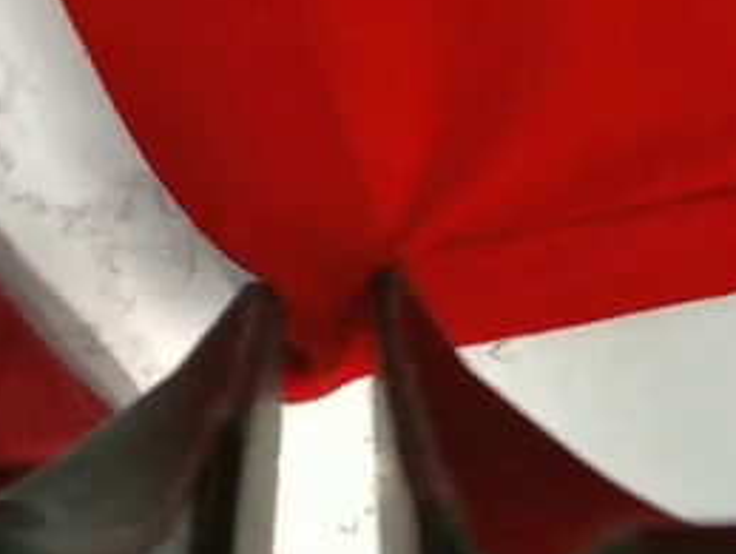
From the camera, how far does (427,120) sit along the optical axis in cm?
13.0

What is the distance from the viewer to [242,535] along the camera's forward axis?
9.3cm

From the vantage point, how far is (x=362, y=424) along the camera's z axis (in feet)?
0.573

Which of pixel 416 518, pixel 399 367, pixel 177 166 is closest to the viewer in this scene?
pixel 416 518

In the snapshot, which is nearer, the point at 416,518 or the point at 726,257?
the point at 416,518

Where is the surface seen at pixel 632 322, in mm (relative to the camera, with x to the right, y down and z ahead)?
(36, 6, 156)

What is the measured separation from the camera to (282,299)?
0.475 feet

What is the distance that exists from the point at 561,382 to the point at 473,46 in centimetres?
6.1

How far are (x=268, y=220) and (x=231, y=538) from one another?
0.200 ft

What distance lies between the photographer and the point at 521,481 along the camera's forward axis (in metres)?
0.085

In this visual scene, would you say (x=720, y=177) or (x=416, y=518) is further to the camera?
(x=720, y=177)

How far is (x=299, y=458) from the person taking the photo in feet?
0.590

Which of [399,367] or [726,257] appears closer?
[399,367]

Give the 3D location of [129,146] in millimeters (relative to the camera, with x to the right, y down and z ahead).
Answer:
(-29, -16, 135)

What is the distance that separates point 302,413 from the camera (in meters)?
0.172

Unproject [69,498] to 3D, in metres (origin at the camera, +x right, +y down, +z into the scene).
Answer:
(-0.021, 0.015, 0.079)

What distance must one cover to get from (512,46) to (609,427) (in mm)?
72

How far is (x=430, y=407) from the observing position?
0.333 feet

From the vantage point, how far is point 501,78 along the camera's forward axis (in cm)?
12.6

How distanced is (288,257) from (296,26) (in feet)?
0.113

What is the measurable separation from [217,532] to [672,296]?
9.0 cm

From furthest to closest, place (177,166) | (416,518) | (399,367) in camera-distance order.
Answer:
(177,166), (399,367), (416,518)

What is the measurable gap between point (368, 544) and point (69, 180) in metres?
0.091
